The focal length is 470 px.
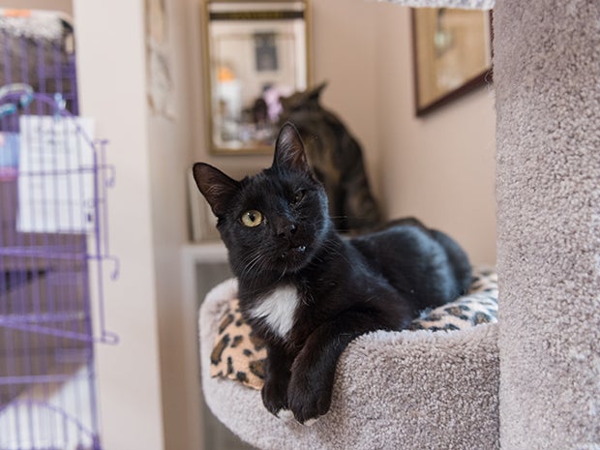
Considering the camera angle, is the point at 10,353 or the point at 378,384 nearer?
the point at 378,384

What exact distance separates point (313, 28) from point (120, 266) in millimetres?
1329

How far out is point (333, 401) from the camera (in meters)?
0.61

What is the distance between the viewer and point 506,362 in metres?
0.54

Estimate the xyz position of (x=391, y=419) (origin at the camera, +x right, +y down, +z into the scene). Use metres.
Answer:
(0.11, 0.24, 0.59)

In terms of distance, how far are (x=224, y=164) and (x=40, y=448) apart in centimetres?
122

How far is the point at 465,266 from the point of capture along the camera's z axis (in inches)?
39.3

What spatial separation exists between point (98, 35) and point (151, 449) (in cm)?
114

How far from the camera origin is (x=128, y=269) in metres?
1.27

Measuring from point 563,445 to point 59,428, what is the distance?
4.57 ft

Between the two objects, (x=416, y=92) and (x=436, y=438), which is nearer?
(x=436, y=438)

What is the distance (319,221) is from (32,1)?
1.59 meters

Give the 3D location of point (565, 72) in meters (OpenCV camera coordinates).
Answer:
(0.26, -0.15, 0.46)

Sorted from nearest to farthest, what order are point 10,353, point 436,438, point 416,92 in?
point 436,438, point 416,92, point 10,353

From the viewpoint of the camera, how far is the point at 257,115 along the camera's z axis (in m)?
1.99

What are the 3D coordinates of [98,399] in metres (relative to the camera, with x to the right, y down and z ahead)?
(-0.57, 0.49, 1.32)

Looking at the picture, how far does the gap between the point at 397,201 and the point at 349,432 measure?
1.26m

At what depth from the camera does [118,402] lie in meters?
1.31

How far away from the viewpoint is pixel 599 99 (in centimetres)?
45

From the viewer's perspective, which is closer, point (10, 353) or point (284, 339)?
point (284, 339)

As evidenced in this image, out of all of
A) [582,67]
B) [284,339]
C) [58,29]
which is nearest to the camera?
[582,67]

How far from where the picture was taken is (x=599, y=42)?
1.44ft

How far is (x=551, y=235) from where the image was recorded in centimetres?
48
